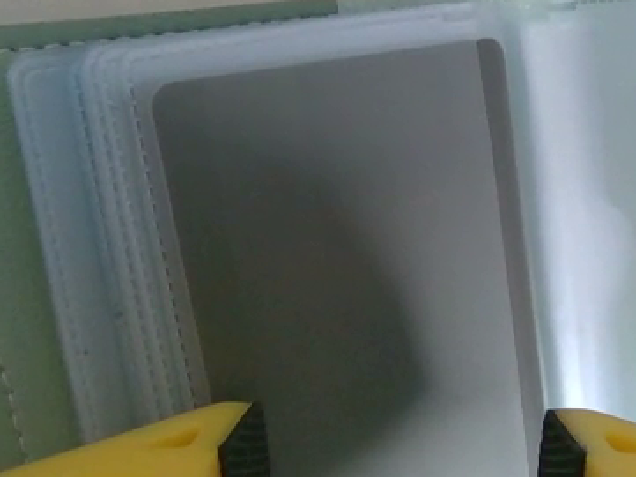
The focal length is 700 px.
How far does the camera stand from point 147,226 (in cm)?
9.7

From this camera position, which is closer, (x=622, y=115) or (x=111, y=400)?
(x=111, y=400)

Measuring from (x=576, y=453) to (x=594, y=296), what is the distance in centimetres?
5.5

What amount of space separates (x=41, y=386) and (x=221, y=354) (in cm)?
2.4

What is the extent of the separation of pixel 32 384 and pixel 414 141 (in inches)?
2.53

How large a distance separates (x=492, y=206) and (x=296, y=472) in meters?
0.053

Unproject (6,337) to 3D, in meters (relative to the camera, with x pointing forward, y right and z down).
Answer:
(0.096, -0.040, 0.013)

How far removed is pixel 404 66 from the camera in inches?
4.18

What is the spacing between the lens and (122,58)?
9.3 centimetres

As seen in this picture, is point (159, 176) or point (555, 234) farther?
point (555, 234)

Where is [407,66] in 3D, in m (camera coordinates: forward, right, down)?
(0.107, 0.014, -0.027)

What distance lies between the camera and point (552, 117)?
0.383ft

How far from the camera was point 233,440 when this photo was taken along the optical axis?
0.084 m

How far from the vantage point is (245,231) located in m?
0.102

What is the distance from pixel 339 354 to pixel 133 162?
0.042 metres

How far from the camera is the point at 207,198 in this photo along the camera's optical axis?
9.9 centimetres

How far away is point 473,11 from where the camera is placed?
109mm

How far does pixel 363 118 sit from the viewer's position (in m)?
0.105

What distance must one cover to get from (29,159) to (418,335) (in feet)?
0.207

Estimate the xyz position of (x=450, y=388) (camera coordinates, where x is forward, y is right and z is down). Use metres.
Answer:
(0.117, 0.022, 0.025)

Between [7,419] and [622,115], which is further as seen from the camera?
[622,115]
